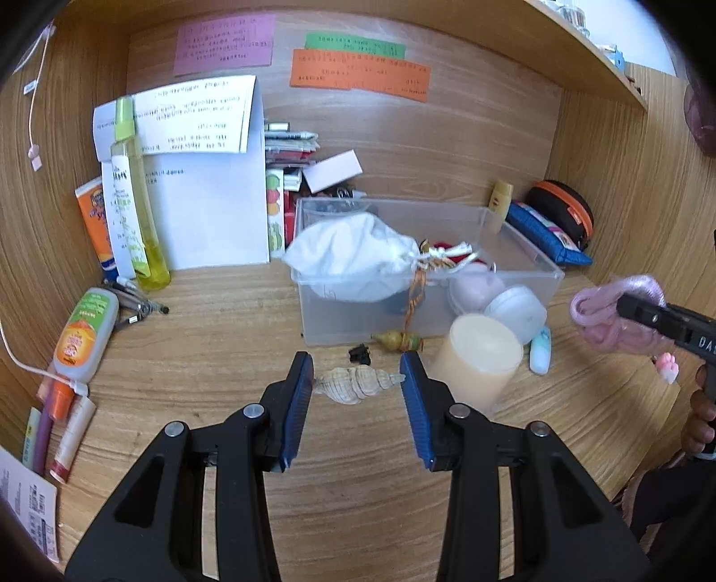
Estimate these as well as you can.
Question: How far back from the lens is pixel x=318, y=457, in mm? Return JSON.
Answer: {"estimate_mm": 151}

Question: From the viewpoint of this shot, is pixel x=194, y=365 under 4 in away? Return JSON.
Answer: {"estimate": false}

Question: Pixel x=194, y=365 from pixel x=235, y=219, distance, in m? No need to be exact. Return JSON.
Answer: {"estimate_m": 0.17}

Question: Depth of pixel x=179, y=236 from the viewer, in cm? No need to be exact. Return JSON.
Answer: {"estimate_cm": 27}

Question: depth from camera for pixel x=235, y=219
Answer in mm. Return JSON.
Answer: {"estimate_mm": 280}

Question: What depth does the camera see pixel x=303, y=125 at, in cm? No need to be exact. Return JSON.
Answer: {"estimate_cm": 34}

